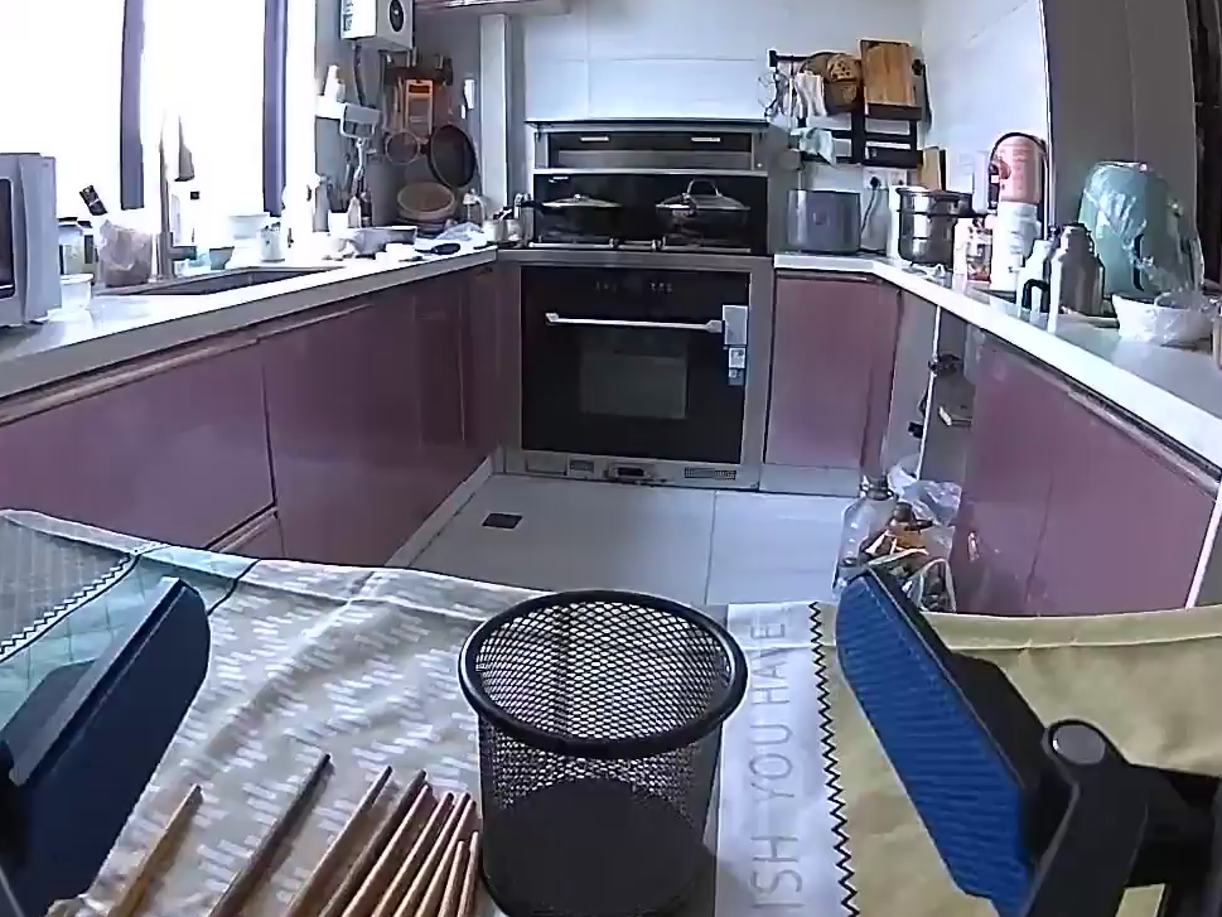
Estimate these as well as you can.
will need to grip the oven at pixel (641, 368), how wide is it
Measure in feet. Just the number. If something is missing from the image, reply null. 2.5
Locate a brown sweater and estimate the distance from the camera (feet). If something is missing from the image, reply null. null
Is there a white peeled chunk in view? no
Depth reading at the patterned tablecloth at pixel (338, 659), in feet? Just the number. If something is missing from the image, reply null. 1.3
